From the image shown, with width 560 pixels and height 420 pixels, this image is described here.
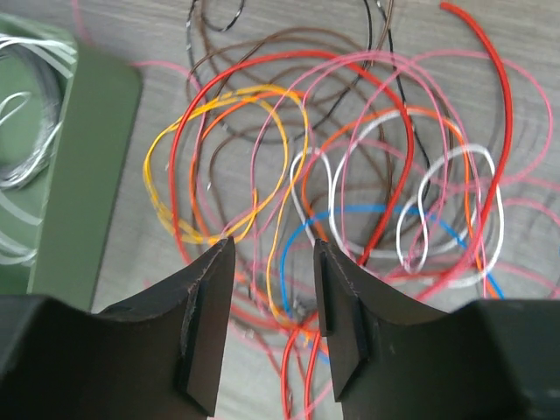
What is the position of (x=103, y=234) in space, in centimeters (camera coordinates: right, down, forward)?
(-13.2, 1.9, 25.2)

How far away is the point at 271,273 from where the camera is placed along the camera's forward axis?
22.5cm

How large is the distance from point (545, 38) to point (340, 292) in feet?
0.606

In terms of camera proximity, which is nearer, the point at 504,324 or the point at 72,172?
the point at 504,324

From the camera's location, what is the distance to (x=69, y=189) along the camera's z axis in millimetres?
207

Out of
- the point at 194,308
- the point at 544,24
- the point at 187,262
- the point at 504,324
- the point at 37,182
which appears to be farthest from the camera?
the point at 37,182

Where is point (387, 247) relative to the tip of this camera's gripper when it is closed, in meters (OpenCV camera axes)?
(0.066, 0.004, 0.054)

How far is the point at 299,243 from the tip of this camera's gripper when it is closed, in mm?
71

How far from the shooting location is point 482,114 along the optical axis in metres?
0.187

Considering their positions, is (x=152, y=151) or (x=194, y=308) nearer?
(x=194, y=308)

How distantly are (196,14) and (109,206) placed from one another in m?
0.146

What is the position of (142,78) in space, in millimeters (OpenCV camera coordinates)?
(-97, -92, 238)

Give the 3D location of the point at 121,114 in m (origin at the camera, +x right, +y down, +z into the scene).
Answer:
(-0.106, -0.063, 0.226)

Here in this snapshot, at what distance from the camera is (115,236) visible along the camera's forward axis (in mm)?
255

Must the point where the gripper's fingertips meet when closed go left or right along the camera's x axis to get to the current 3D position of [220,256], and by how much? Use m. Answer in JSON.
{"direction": "left", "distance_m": 0.019}

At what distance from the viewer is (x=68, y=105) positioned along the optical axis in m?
0.186

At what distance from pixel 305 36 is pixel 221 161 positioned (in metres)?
0.094

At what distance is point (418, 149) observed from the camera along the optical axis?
19.6 centimetres

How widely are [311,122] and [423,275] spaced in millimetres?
112

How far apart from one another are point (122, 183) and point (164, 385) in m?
0.213

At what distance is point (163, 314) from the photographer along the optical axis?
0.068m

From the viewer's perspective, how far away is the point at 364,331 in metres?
0.068

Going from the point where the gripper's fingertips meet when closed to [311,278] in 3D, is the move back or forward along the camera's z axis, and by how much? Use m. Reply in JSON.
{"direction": "forward", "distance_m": 0.069}

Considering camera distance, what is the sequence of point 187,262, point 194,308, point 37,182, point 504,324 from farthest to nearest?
1. point 37,182
2. point 187,262
3. point 194,308
4. point 504,324

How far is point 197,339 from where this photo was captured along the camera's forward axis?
0.084 meters

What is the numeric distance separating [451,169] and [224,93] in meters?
0.147
